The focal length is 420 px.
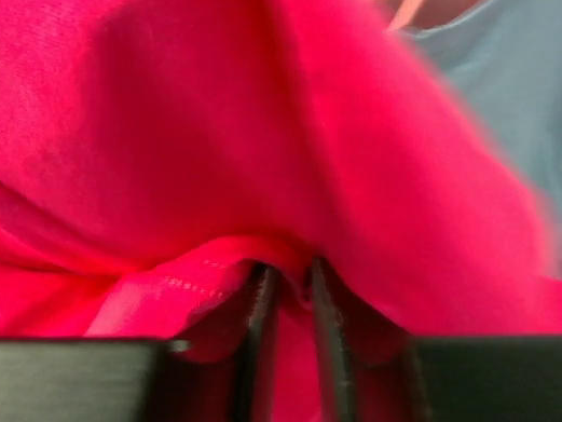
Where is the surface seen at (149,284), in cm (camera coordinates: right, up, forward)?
(-3.7, -2.0, 11.9)

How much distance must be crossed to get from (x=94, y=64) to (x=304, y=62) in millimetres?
52

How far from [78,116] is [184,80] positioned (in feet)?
0.096

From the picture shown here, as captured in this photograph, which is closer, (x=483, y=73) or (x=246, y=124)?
(x=246, y=124)

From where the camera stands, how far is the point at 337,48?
0.104 m

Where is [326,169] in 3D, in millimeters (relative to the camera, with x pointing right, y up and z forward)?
(13, 11, 117)

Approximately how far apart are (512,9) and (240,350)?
1.149ft

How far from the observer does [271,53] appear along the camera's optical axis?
10.7 cm

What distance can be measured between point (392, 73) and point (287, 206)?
46mm

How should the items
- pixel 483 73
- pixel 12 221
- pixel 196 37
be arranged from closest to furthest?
pixel 196 37, pixel 12 221, pixel 483 73

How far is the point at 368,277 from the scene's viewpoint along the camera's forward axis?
130 millimetres

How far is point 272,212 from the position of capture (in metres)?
0.125

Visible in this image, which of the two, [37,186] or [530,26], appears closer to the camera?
[37,186]

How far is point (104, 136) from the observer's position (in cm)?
11.4

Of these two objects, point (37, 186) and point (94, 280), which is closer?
point (37, 186)

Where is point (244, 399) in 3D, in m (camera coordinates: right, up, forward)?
(-0.006, -0.033, 0.074)

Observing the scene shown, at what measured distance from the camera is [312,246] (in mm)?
129

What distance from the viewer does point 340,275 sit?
0.433 ft

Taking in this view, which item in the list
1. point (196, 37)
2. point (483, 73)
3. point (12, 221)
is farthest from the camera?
point (483, 73)

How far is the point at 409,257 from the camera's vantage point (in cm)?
12.4

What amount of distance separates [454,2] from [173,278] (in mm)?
382

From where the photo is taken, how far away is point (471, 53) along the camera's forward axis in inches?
12.26

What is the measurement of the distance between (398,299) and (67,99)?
4.31 inches
